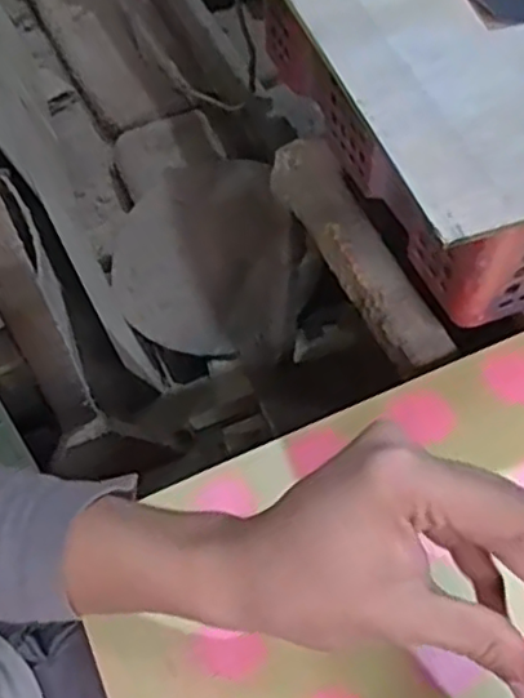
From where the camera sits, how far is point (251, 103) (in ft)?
4.093

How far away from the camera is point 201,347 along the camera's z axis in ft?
3.658

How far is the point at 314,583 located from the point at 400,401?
0.201m

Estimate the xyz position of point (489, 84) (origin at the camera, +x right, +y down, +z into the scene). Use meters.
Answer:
(0.098, -0.115, 0.343)

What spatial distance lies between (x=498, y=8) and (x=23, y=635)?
0.460 metres

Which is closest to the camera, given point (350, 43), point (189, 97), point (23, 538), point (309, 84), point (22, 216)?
point (23, 538)

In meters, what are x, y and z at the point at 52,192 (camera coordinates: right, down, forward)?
(-0.310, -0.230, 1.140)

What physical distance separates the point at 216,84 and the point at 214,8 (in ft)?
0.889

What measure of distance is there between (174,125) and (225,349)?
0.472 m

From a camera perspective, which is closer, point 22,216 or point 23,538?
point 23,538

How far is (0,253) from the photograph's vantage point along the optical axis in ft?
1.931

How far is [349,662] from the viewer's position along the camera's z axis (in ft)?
1.271

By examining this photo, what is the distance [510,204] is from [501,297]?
163 millimetres

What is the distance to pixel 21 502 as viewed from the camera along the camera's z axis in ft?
1.104

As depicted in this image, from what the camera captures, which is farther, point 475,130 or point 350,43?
point 350,43

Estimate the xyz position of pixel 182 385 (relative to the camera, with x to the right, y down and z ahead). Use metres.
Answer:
(-0.115, 0.052, 1.113)

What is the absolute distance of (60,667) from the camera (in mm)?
500

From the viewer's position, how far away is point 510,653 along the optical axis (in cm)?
27.0

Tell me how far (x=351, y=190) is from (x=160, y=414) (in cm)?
59.8

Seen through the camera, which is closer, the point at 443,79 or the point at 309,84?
the point at 443,79

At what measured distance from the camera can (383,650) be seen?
39.0 centimetres

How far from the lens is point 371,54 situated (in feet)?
1.169

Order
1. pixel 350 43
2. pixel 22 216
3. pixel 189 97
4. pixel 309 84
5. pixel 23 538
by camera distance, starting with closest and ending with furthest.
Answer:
pixel 23 538 < pixel 350 43 < pixel 309 84 < pixel 22 216 < pixel 189 97
